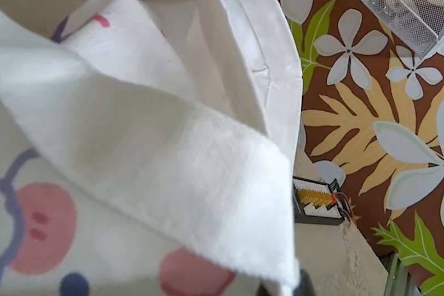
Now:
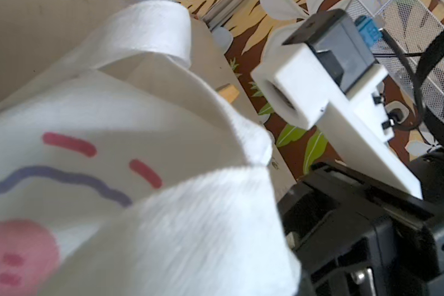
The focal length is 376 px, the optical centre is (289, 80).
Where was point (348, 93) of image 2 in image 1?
moved
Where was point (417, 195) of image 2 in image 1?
moved
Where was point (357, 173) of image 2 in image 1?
moved
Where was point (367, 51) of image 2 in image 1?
moved
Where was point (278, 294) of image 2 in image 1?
moved
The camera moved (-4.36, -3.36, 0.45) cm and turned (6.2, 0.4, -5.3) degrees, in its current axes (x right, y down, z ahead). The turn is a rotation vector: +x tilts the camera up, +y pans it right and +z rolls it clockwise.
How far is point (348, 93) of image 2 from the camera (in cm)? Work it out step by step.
Match in image 1: it moved, so can't triangulate
Depth ≈ 16.9 cm
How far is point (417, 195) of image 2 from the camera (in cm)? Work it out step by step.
Match in image 1: it moved, so can't triangulate
Depth ≈ 18.0 cm
